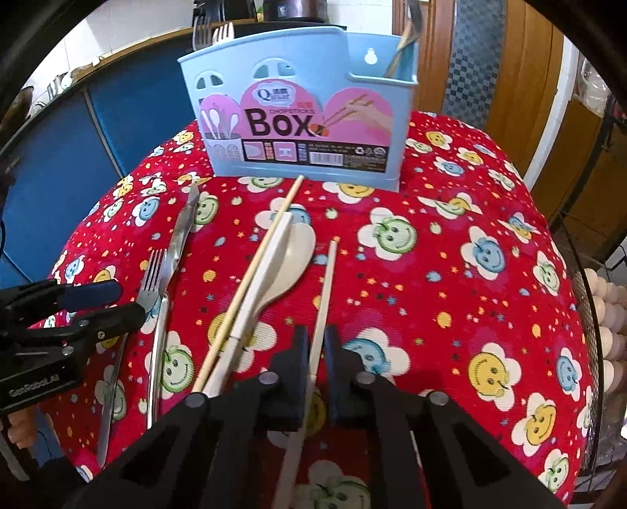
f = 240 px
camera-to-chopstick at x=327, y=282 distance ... 14.1 cm
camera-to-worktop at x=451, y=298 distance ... 12.8 cm
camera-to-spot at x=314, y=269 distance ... 14.9 cm
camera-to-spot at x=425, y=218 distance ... 15.5 cm
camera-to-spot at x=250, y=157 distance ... 19.1 cm
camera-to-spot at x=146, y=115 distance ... 40.6 cm
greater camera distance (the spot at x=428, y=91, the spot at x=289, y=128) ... the spot at x=428, y=91
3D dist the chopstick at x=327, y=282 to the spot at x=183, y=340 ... 9.4 cm
